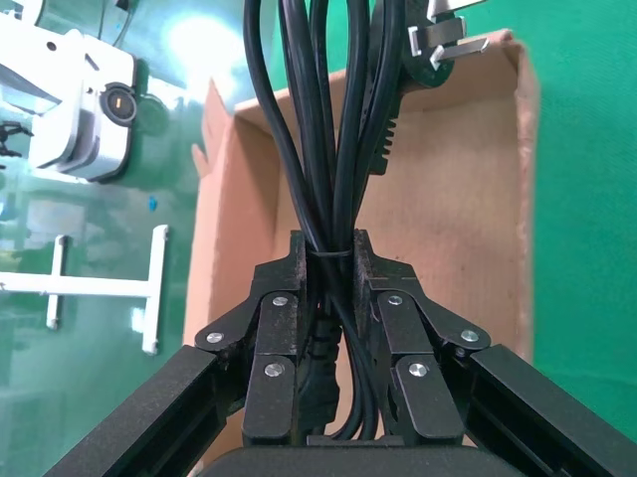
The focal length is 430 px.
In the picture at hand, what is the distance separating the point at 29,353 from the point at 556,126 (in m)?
2.453

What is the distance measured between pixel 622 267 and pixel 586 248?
16 millimetres

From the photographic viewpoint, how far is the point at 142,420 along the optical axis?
0.263ft

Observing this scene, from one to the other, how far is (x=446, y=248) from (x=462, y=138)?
0.200 feet

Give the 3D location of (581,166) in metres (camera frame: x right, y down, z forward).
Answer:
(0.123, -0.034, 0.206)

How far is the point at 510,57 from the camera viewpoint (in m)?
0.196

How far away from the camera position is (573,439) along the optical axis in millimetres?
79

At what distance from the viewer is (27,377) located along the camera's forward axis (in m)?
2.017

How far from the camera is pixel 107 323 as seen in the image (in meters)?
1.705

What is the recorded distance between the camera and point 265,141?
0.299 metres

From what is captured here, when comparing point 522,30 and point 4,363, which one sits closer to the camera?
point 522,30

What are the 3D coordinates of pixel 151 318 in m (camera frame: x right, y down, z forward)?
(-0.599, 0.288, 1.527)

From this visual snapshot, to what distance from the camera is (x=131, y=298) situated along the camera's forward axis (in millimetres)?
1636

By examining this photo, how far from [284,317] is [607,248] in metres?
0.161

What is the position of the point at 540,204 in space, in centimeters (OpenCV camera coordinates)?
(10.8, -1.7, 21.4)

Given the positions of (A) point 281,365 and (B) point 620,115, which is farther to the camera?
(B) point 620,115

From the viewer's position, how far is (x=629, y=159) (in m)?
0.195

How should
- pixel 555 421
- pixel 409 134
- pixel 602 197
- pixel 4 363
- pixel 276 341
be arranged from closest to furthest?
pixel 555 421 < pixel 276 341 < pixel 602 197 < pixel 409 134 < pixel 4 363

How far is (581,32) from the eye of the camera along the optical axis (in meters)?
0.213

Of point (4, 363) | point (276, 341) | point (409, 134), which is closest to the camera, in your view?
point (276, 341)

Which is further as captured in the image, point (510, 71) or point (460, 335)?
point (510, 71)

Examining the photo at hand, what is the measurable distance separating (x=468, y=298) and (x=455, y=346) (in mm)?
131
